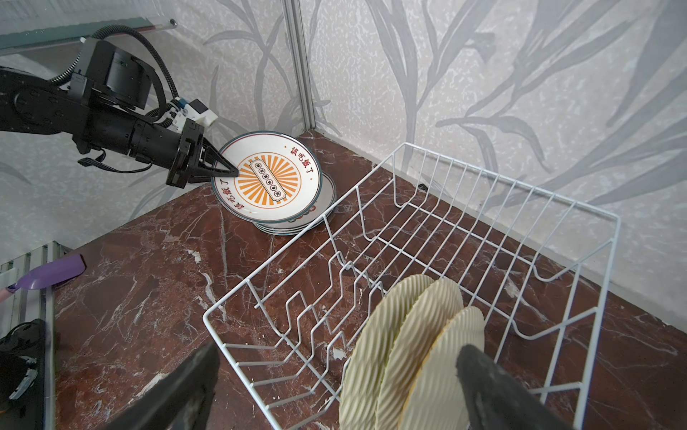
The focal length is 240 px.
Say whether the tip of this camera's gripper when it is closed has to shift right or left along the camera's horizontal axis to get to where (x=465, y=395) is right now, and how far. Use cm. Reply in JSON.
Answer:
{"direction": "right", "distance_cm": 4.8}

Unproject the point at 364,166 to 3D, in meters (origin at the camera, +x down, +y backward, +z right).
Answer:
(-0.126, -0.647, 0.078)

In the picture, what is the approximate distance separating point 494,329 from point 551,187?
24.9cm

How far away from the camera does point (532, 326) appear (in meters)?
0.355

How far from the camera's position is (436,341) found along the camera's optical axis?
0.648 feet

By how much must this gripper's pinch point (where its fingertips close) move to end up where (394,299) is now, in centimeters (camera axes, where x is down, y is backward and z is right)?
(2.2, -13.1, 5.4)

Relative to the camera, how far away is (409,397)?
18.0 centimetres

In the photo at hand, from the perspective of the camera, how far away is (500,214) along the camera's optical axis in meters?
0.493

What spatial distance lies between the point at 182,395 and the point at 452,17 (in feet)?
1.778

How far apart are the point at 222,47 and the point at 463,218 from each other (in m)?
0.681

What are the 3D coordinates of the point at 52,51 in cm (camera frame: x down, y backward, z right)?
(-27.9, -43.5, -51.2)

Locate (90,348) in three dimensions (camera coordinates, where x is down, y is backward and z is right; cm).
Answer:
(19.6, -38.6, -39.4)

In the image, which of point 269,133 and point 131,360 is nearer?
point 131,360

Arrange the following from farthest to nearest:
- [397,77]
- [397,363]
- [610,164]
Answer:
[397,77]
[610,164]
[397,363]

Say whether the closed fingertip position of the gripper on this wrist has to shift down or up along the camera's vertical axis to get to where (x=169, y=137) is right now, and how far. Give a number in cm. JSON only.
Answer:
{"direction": "up", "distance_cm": 16.4}

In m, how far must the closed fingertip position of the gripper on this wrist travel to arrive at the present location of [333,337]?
0.297

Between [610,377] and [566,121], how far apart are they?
1.076 feet

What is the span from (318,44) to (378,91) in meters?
0.228

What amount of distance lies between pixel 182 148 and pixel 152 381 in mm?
316

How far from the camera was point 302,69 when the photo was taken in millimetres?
730

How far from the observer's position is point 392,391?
7.75 inches

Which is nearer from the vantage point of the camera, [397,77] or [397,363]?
[397,363]

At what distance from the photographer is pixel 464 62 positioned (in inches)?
16.47

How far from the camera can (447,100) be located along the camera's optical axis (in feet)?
1.544

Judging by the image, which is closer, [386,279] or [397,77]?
[386,279]

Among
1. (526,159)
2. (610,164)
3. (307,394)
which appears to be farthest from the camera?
(526,159)

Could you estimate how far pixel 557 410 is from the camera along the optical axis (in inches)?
11.50
